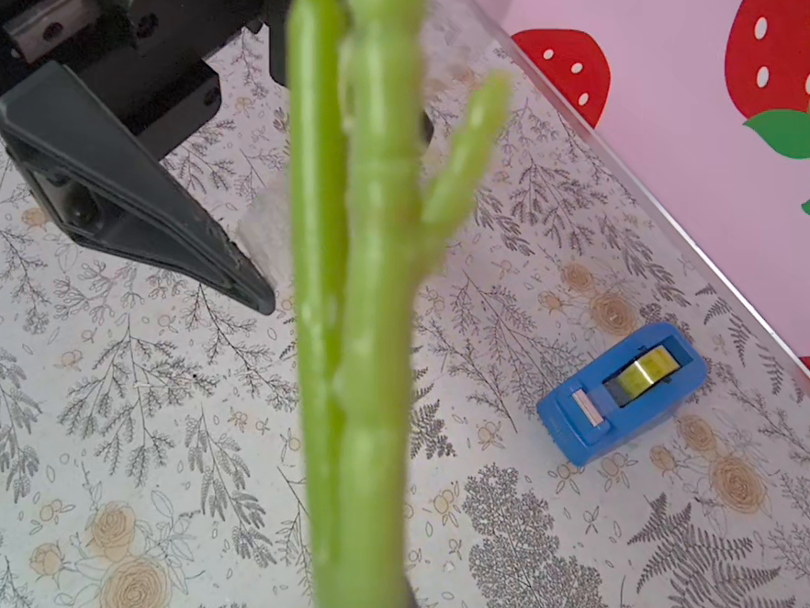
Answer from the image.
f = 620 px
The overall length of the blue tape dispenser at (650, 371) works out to 4.9 inches.
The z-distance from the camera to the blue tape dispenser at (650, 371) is 17.4 inches.
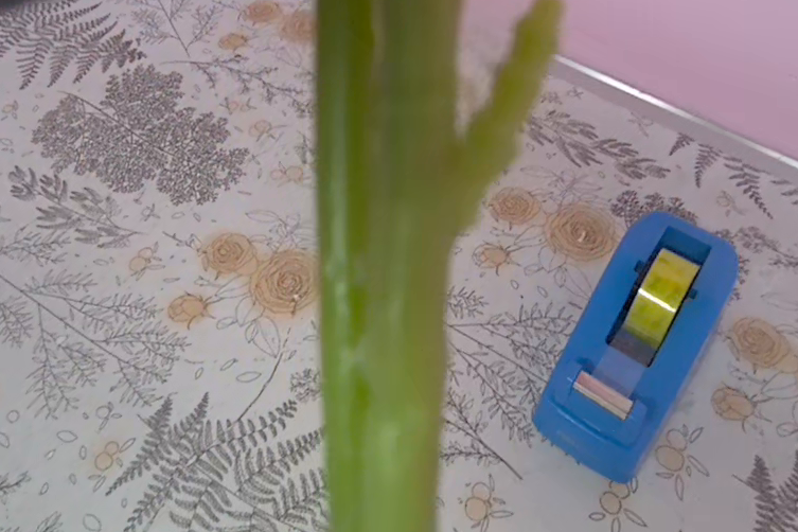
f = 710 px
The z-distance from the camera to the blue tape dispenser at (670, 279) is 13.0 inches.
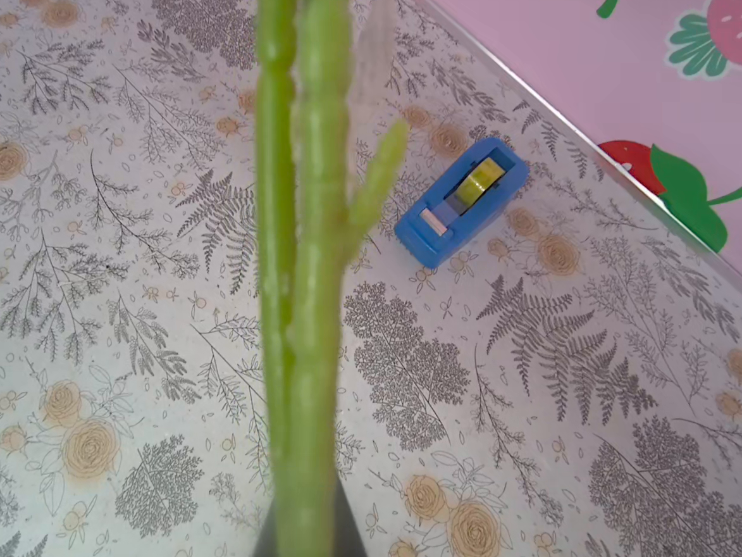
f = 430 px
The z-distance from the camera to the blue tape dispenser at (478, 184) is 14.3 inches.
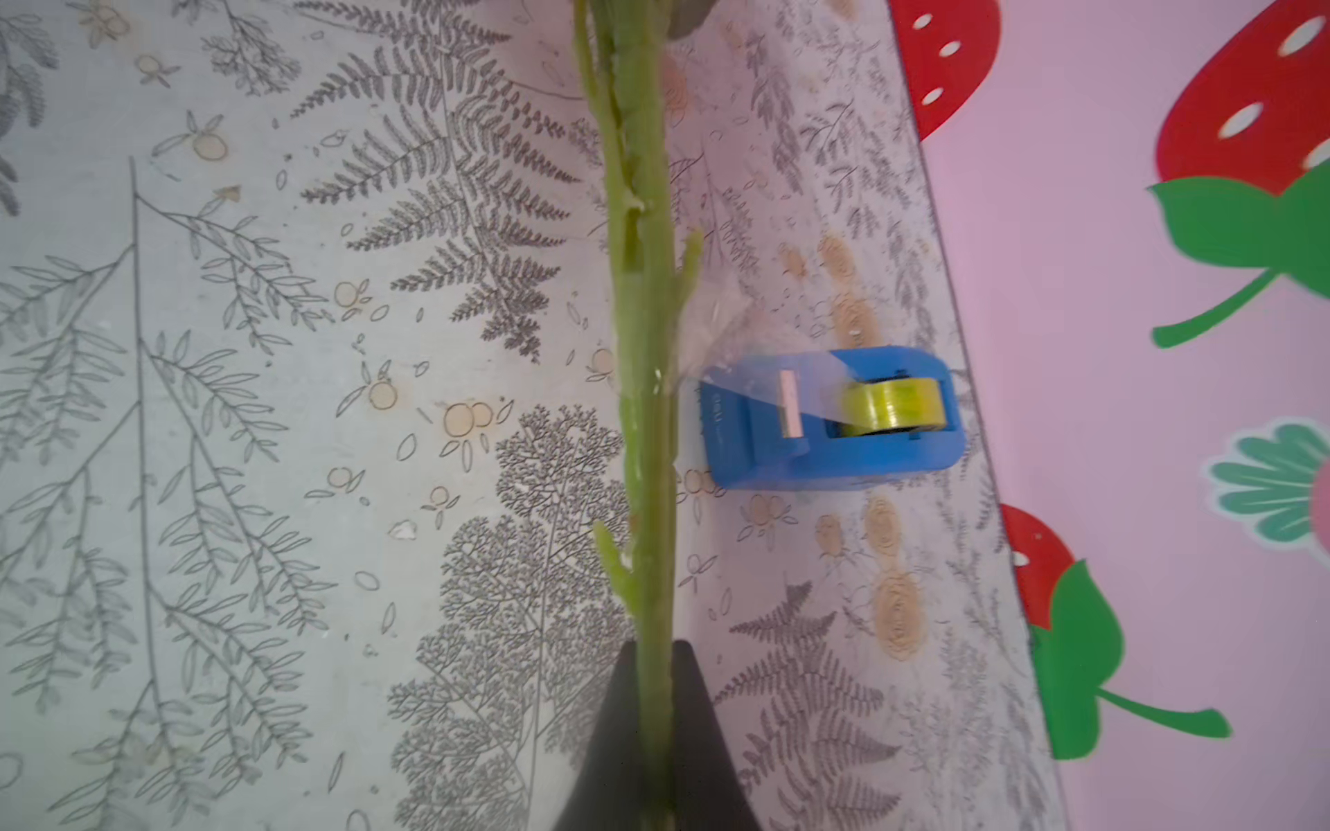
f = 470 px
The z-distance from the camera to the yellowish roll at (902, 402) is 7.6 inches.
